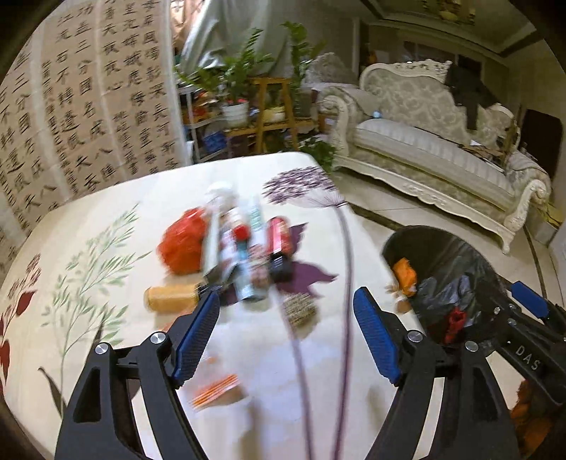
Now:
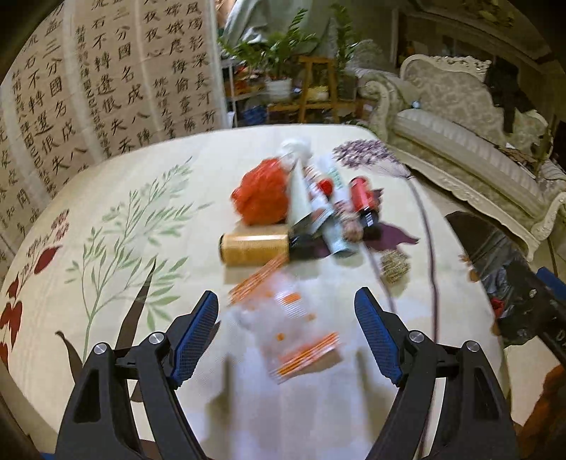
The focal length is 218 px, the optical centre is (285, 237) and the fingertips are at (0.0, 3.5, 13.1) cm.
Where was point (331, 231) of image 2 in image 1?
[240, 279]
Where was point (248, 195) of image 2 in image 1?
[168, 249]
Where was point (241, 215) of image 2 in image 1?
[168, 266]
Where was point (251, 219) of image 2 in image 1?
[176, 269]
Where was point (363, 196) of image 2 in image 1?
[276, 239]
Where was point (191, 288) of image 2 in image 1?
[132, 332]
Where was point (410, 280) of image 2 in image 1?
[321, 320]
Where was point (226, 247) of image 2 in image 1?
[151, 299]
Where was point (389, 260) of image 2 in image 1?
[290, 305]
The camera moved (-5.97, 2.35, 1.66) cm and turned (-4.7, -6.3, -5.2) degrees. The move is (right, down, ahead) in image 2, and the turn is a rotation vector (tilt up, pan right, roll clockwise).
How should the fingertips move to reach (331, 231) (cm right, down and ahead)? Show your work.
Match in image 1: (240, 279)
Lens distortion: small
Without the rotation = (240, 279) rotated by (4.7, 6.3, 5.2) degrees = (262, 257)
Parallax in x = 262 − 331 = -69 px
Pixels from centre = 262 − 285 = -23 px
Depth = (focal length × move right − pixels from centre × move ahead) ÷ parallax = (218 × (-5.97) − (-23) × 1.66) ÷ (-69) = (-1301.46 − (-38.18)) ÷ (-69) = -1263.28 ÷ (-69) = 18.3 cm
Right of the camera = (x − centre x) × depth ÷ focal length = (331 − 285) × 18.3 ÷ 218 = 3.9 cm
Down from the camera = (y − centre y) × depth ÷ focal length = (231 − 237) × 18.3 ÷ 218 = -0.5 cm
Offset = (right, down, depth) − fingertips = (3.9, -0.5, 18.3) − (0.0, 3.5, 13.1) = (3.9, -4.0, 5.2) cm
Between the fingers? no
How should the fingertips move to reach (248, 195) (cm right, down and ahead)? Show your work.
Match in image 1: (168, 249)
Lens distortion: too large to triangulate
Estimated depth ≈ 17.9 cm
Right of the camera ≈ -3.1 cm
Down from the camera ≈ -3.6 cm
Offset = (right, down, depth) − fingertips = (-3.1, -3.6, 17.9) − (0.0, 3.5, 13.1) = (-3.1, -7.1, 4.8) cm
Between the fingers? no
